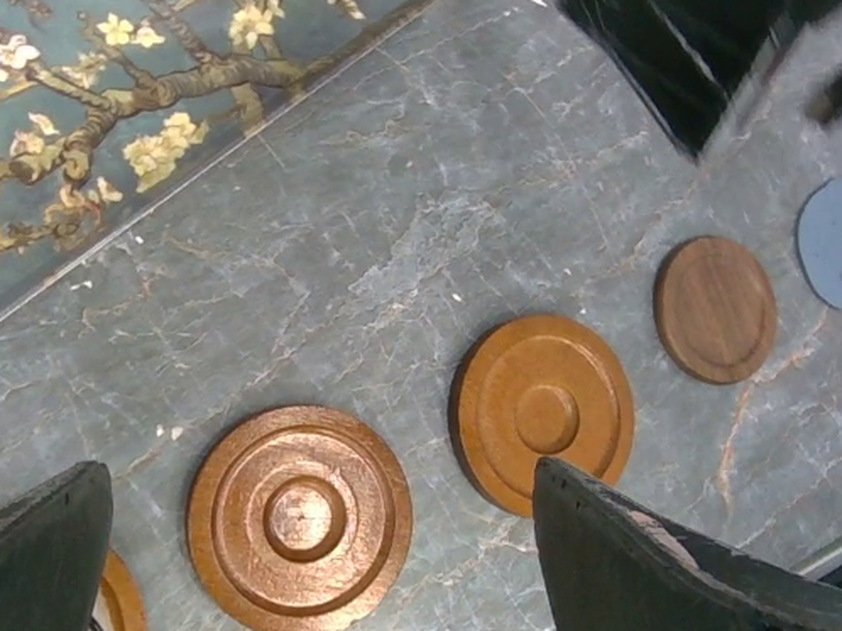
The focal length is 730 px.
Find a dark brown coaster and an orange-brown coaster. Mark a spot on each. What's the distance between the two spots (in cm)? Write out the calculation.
Dark brown coaster: pixel (717, 317), depth ≈ 43.5 cm
Orange-brown coaster: pixel (298, 508), depth ≈ 34.6 cm
Difference across the image ≈ 26.6 cm
Depth difference = 43.5 - 34.6 = 8.9 cm
Straight-line distance = sqrt(difference across the image^2 + depth difference^2) = sqrt(26.6^2 + 8.9^2) = 28.0 cm
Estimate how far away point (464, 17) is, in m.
0.404
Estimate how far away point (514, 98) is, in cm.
41.0
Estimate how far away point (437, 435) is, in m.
0.379
